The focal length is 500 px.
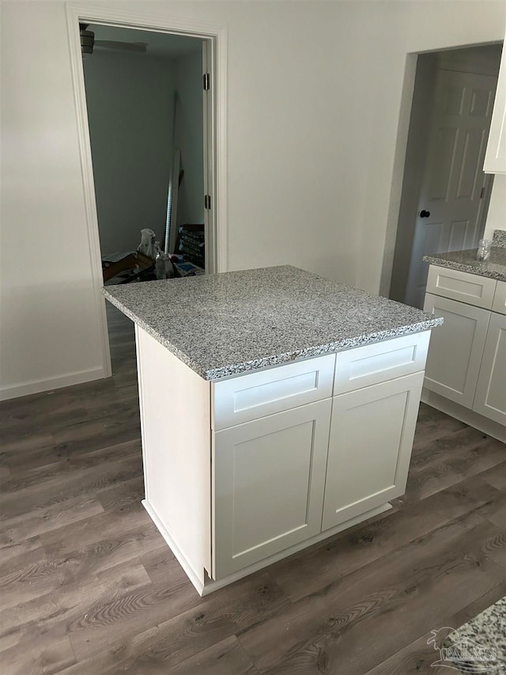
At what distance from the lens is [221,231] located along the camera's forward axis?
11.5 ft

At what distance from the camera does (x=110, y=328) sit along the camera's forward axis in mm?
4250

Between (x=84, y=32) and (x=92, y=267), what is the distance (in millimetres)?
1808

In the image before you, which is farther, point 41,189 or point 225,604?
point 41,189

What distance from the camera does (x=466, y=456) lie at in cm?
261

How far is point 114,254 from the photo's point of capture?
6027 mm

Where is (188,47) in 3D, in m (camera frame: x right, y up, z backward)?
(-0.67, 3.02, -5.25)

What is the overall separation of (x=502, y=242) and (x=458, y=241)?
159 cm

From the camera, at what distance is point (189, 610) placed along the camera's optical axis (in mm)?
1715

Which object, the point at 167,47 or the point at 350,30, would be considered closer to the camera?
the point at 350,30

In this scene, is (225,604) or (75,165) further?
(75,165)

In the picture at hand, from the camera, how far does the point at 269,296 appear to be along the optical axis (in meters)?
2.05

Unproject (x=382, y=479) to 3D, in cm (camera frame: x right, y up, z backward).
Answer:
(52, -57, -204)

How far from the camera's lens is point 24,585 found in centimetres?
180

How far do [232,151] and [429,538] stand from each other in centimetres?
260

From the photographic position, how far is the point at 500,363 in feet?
8.56

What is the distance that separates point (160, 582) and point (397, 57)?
3687 mm

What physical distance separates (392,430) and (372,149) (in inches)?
107

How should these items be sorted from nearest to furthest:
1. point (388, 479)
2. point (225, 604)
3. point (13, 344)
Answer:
point (225, 604)
point (388, 479)
point (13, 344)

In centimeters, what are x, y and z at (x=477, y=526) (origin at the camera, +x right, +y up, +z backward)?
(95, -80, -213)

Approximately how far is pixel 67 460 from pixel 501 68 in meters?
2.99

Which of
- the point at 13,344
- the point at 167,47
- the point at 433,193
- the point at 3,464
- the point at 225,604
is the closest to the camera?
the point at 225,604

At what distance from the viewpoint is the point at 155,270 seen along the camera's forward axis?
4680 millimetres
